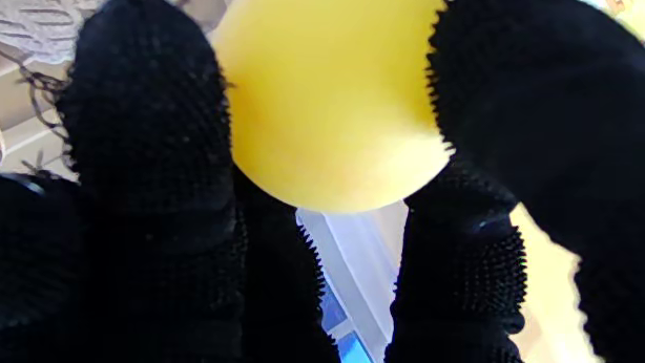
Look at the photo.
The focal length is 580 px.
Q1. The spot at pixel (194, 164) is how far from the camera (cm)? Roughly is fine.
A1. The camera is 8 cm from the spot at pixel (194, 164).

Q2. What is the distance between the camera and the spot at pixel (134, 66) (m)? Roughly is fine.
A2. Somewhere near 0.07 m.

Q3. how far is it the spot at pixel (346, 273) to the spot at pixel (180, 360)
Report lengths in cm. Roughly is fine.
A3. Roughly 44 cm.

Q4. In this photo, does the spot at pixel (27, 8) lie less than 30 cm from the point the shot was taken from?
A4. No.

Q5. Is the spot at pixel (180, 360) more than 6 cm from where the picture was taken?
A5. Yes.

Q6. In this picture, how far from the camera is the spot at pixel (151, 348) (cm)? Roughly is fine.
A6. Estimated at 8 cm.

